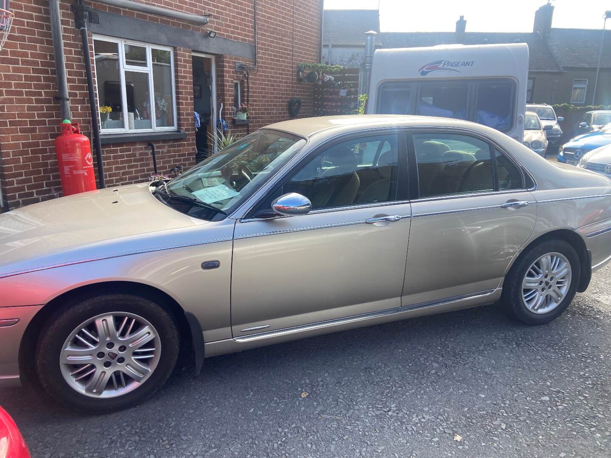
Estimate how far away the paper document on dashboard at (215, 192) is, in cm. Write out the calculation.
Edge pixels: (192, 194), (238, 192)
Physical span ~ 31.0 cm
Span in pixels = sqrt((238 - 192)**2 + (194 - 192)**2) = 46 px
Focal length ~ 480 px
Distance from the camera = focal length * physical span / span in pixels = 480 * 31.0 / 46 = 323.5 cm
